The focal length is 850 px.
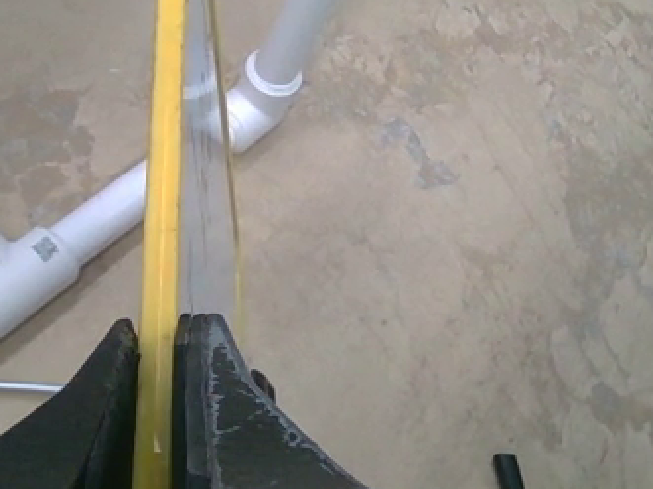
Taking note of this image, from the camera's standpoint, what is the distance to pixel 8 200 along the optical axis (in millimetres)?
432

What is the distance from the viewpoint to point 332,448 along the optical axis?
1.449ft

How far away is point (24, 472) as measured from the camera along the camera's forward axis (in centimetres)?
8.0

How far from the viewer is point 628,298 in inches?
22.07

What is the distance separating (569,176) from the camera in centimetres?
59.0

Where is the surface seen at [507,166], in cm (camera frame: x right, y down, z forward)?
(11.6, -5.2, 57.4)

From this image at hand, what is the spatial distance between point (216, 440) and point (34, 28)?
45.0 centimetres

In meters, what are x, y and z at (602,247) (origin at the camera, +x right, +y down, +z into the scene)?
(0.175, 0.001, 0.572)

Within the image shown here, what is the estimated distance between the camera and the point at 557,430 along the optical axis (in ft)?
1.633

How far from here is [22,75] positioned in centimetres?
46.9

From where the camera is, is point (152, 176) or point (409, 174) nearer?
point (152, 176)

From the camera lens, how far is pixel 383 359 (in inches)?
18.71

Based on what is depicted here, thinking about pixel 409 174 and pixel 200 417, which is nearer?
pixel 200 417

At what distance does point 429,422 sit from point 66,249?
213 millimetres

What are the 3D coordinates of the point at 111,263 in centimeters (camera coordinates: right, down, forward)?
(-11.4, 1.0, 43.9)

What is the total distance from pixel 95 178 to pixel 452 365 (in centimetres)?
22.5

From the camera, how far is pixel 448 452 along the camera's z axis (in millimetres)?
466

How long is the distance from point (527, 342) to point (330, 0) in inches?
9.16

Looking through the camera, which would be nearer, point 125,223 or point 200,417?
point 200,417

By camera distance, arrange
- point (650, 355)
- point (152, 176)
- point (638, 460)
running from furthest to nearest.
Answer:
point (650, 355) > point (638, 460) > point (152, 176)

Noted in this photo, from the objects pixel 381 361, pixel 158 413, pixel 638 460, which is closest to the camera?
pixel 158 413

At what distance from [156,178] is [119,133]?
349 mm

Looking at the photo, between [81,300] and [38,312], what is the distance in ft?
0.075
